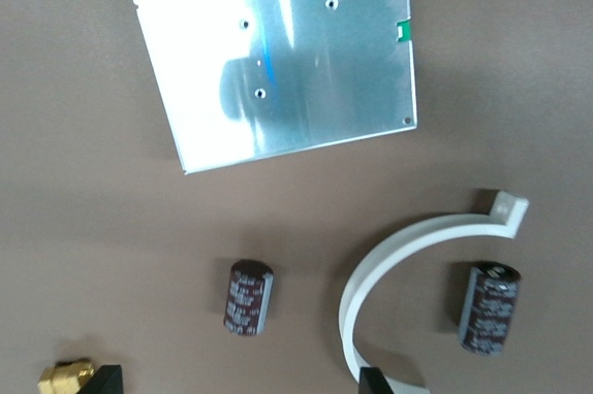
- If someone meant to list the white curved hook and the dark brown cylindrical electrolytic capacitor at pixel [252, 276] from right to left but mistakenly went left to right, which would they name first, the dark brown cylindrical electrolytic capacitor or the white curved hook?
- the dark brown cylindrical electrolytic capacitor
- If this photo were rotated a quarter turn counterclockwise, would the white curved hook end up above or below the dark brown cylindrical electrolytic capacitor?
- above
